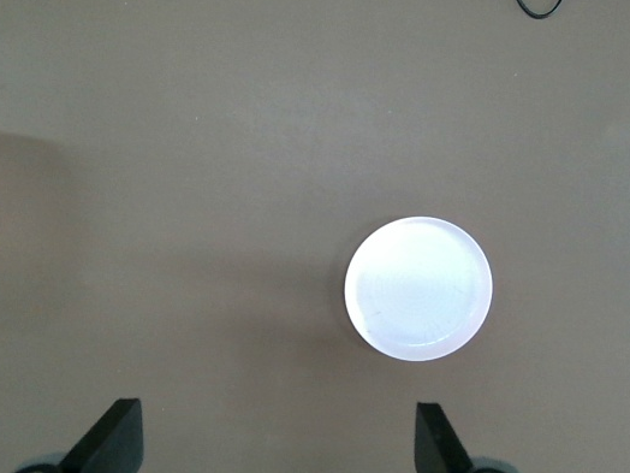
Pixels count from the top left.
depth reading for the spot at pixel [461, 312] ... 23.5 in
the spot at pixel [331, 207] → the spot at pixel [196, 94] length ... 8.7 in
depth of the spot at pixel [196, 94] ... 23.0 in
